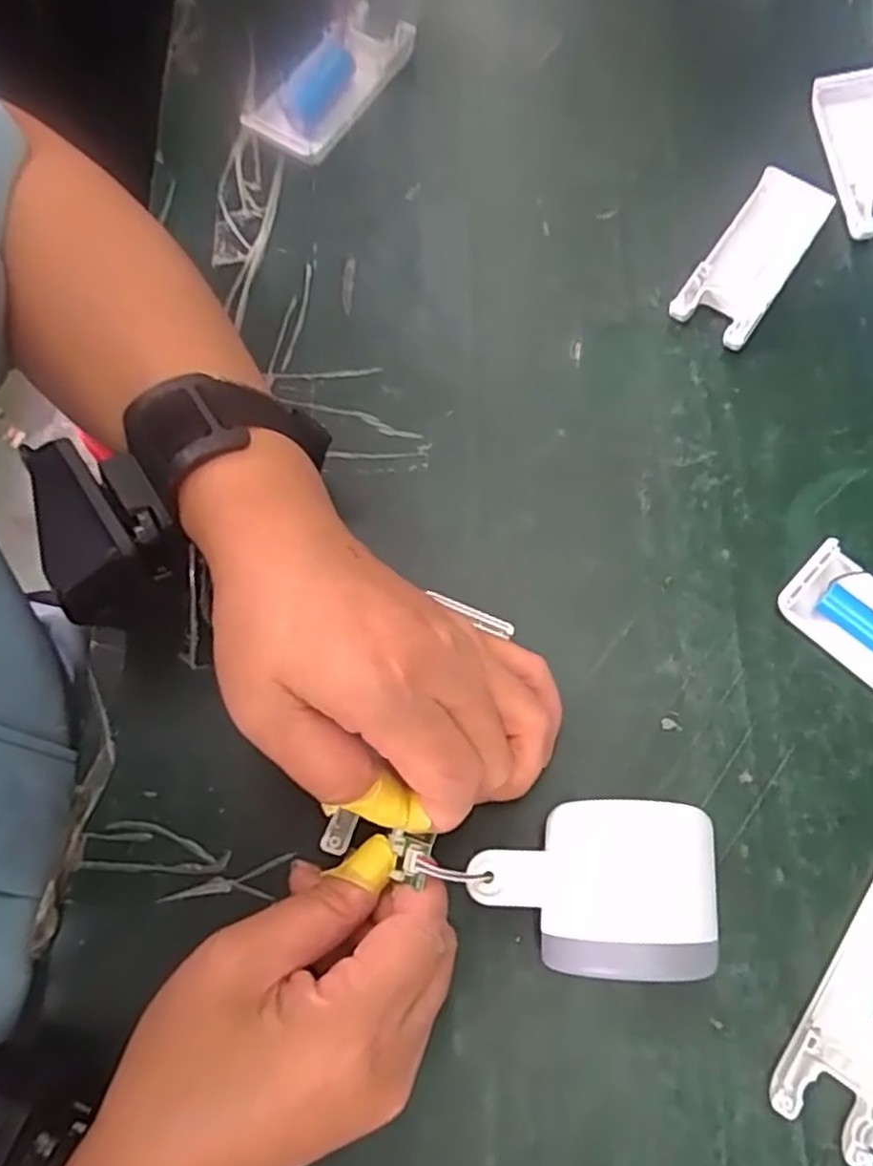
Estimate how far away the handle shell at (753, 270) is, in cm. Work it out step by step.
Endpoints: (826, 192), (724, 347)
Actual span ≈ 9.3 cm
Apparent span = √((826 - 724)² + (347 - 192)²) = 186 px
Focal length ≈ 710 px
Depth = focal length · actual span / apparent span = 710 · 9.3 / 186 = 35.5 cm
